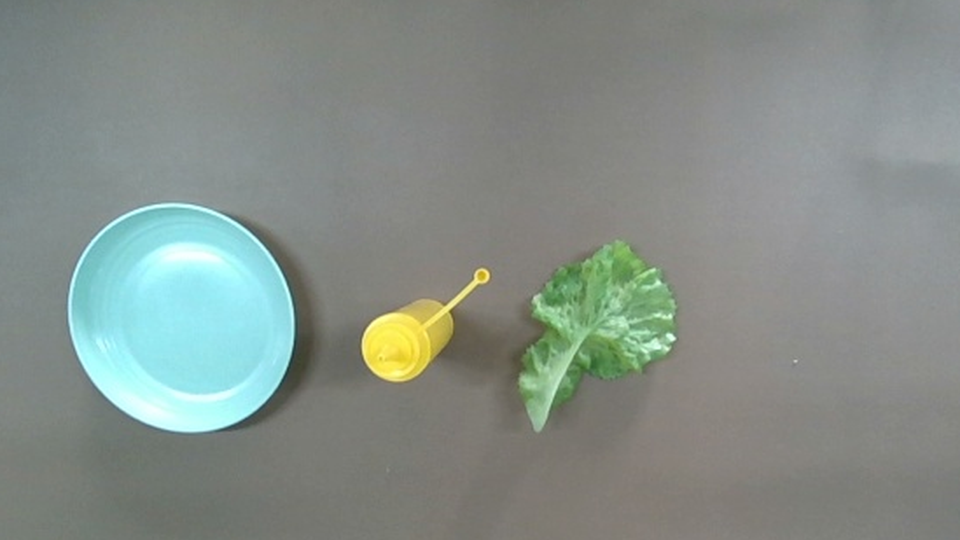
1. From the camera's view, the green lettuce leaf is on which side of the yellow squeeze bottle at <403, 338>: left or right?
1. left 2. right
2. right
2. If I'm looking into the lens and want the yellow squeeze bottle at <403, 338> moved next to the green lettuce leaf, do I move it to my left or right?
1. right 2. left
2. left
3. If a pan meant to centre the mint green plate at <182, 324> went the wrong way, which edge of the view would the mint green plate at <182, 324> drift toward, right or left?
1. right 2. left
2. left
